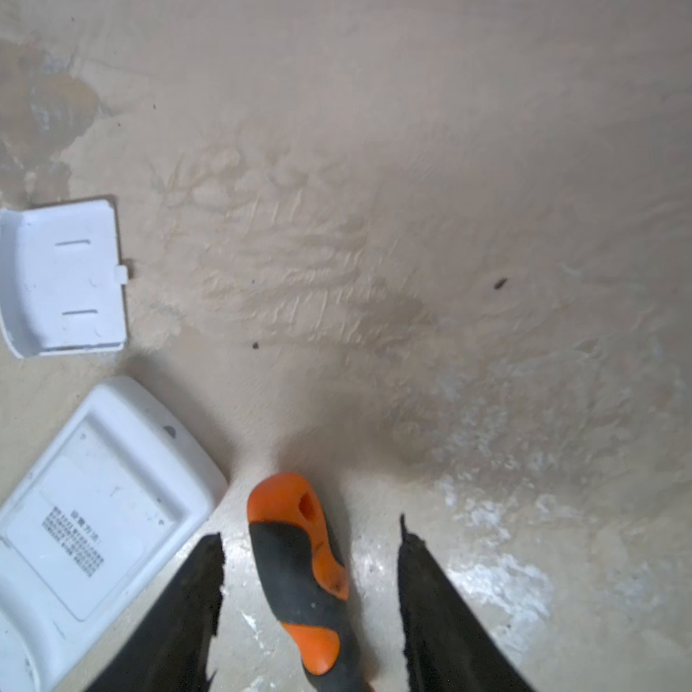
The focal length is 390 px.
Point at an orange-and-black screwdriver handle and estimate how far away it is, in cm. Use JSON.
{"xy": [301, 570], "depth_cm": 11.2}
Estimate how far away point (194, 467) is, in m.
0.125
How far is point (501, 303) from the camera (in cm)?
11.9
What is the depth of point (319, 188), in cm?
12.6
